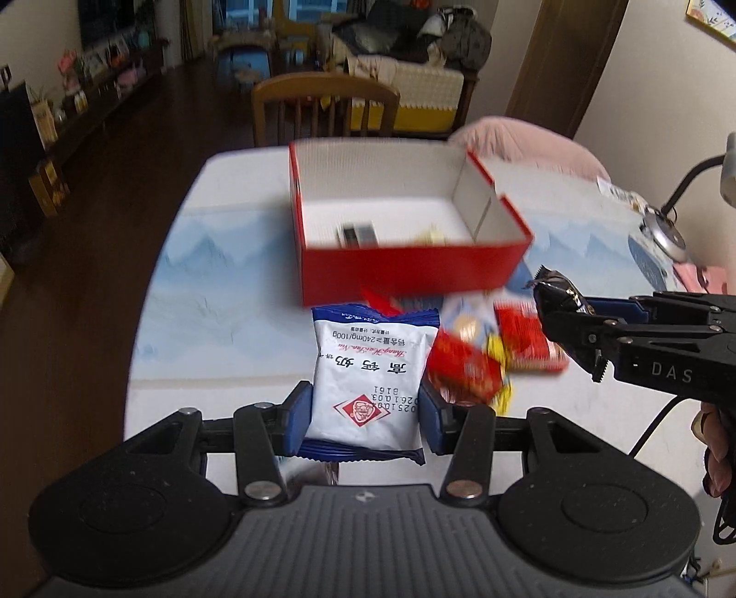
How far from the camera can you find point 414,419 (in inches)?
5.69

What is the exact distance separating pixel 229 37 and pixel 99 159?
1.783 meters

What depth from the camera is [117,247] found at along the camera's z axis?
1.392 metres

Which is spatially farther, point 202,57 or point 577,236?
point 202,57

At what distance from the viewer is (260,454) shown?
74mm

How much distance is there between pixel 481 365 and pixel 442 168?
34.7 centimetres

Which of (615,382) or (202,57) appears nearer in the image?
(615,382)

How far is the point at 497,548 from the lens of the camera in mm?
43

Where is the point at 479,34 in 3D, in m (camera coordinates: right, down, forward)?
(0.710, -1.685, 1.544)

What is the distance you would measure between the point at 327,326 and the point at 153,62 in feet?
14.977

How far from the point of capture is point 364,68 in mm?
1617

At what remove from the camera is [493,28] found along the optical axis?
1506mm

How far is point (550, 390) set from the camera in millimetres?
388

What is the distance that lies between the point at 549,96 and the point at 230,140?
234.9 cm

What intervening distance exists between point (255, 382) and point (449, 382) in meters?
0.203

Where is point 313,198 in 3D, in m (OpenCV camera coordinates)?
(-0.081, -0.172, 0.527)

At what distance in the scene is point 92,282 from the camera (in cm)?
125.5

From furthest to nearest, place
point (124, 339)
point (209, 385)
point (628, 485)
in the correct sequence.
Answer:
point (124, 339) → point (209, 385) → point (628, 485)

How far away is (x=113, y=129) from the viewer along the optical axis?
7.063 feet

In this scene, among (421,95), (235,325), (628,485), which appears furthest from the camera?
(421,95)

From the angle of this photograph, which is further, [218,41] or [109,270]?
[218,41]

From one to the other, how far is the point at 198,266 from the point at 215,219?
0.098 meters

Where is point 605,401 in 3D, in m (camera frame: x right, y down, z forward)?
(0.339, 0.133, 0.385)
